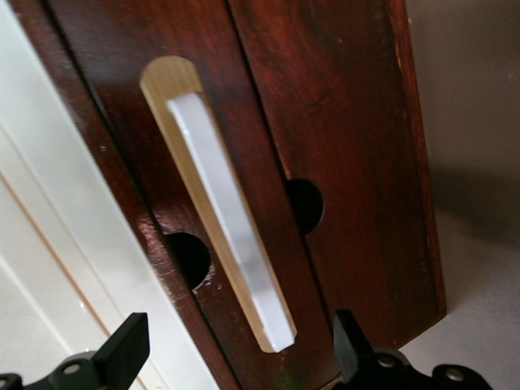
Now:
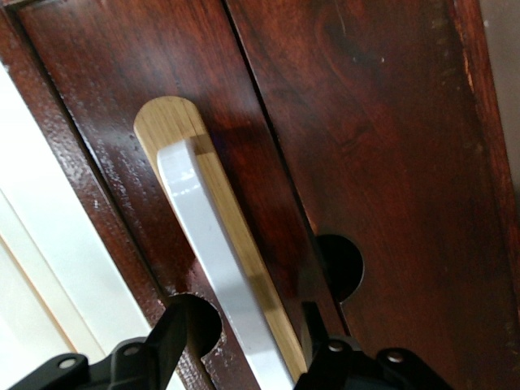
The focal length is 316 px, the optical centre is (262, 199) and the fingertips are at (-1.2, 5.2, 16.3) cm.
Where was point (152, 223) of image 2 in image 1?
[153, 169]
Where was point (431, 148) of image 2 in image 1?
[373, 112]
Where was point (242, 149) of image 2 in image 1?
[231, 106]
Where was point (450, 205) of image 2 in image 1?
[385, 157]
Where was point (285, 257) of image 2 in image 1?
[264, 199]
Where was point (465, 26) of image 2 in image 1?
[396, 21]
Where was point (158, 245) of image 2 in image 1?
[157, 189]
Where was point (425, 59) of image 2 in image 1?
[369, 43]
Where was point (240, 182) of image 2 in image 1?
[229, 134]
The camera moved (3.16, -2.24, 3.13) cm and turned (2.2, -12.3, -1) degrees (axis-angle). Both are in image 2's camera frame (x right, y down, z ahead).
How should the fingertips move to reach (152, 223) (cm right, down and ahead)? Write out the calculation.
Same point in image 1: (153, 169)
Lens distortion: small
Corrected for the turn = (153, 169) rotated by (-2.2, 12.3, 1) degrees = (225, 181)
Shift in x = 225 - 152 = 73 px
Pixels from centre = 225 - 262 = -37 px
Depth = (focal length * move right - pixels from centre * move ahead) / shift = (316 * 3.16 - (-37) * 3.13) / 73 = (998.56 - (-115.81)) / 73 = 1114.37 / 73 = 15.3 cm
Right of the camera = (x - centre x) * depth / focal length = (152 - 262) * 15.3 / 316 = -5.3 cm
Down from the camera = (y - centre y) * depth / focal length = (223 - 199) * 15.3 / 316 = 1.2 cm
Offset = (right, down, depth) - fingertips = (-5.3, 1.2, 15.3) - (-1.2, 5.2, 16.3) = (-4.1, -4.0, -1.0) cm
Between the fingers? no
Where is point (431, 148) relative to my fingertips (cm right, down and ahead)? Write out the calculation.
Same point in image 1: (373, 112)
Lens distortion: small
Corrected for the turn = (373, 112) rotated by (-2.2, 12.3, 1) degrees = (457, 119)
Shift in y = 119 - 148 = -29 px
Pixels from centre = 119 - 199 = -80 px
Depth = (focal length * move down - pixels from centre * move ahead) / shift = (316 * (-2.24) - (-80) * 3.13) / (-29) = (-707.84 - (-250.4)) / (-29) = -457.44 / (-29) = 15.8 cm
Right of the camera = (x - centre x) * depth / focal length = (431 - 262) * 15.8 / 316 = 8.5 cm
Down from the camera = (y - centre y) * depth / focal length = (148 - 199) * 15.8 / 316 = -2.6 cm
Offset = (right, down, depth) - fingertips = (8.5, -2.6, 15.8) - (-1.2, 5.2, 16.3) = (9.7, -7.8, -0.5) cm
Between the fingers? no
